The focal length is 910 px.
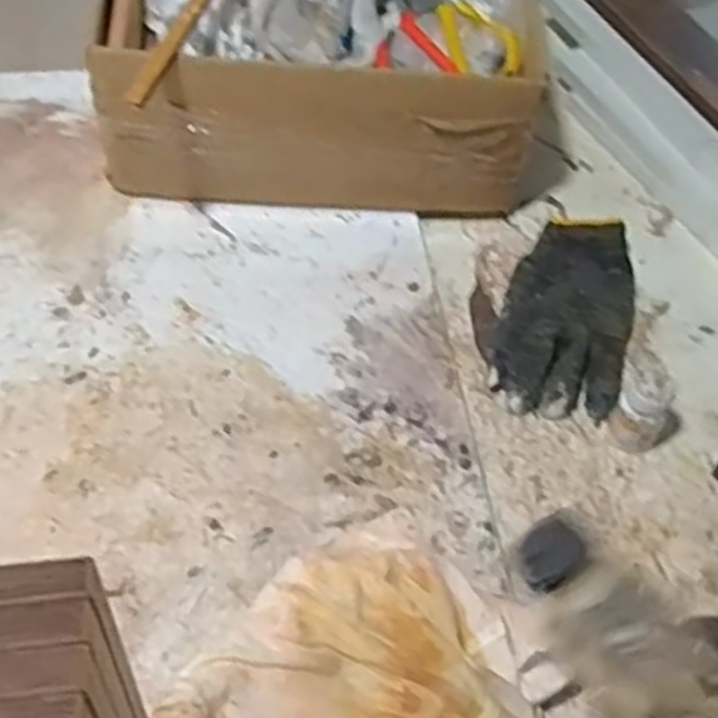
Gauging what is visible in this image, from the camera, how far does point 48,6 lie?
3.340 feet

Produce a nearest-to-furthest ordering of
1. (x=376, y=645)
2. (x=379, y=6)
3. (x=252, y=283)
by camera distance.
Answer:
(x=376, y=645) → (x=252, y=283) → (x=379, y=6)

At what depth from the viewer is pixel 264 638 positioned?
0.46 m

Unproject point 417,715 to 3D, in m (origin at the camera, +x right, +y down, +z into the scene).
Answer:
(0.030, 0.179, 0.448)

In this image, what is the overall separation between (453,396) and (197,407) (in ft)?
0.56

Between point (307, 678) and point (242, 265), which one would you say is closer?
point (307, 678)

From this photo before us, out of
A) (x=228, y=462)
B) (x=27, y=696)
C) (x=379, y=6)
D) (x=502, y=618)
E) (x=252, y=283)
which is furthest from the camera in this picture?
(x=379, y=6)

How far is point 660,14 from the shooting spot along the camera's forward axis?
0.81 m

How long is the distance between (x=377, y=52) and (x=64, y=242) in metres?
0.27

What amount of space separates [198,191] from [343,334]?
0.541 feet

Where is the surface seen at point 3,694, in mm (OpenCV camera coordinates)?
(-86, 82, 219)

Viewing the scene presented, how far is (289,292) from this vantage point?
2.178 feet

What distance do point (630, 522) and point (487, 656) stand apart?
15.1cm

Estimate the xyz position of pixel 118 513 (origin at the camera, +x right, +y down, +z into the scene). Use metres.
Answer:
(-0.145, 0.093, 0.550)

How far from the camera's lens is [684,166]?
0.76 m

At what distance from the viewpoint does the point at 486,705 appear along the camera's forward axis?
44.6 cm

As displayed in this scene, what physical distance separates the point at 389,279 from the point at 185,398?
176 millimetres

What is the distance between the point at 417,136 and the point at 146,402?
271 millimetres

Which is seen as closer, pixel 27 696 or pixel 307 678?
pixel 27 696

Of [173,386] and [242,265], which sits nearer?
[173,386]

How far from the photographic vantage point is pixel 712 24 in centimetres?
86.8

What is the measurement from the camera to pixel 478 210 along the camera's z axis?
0.72 meters

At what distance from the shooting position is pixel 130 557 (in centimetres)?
53.2
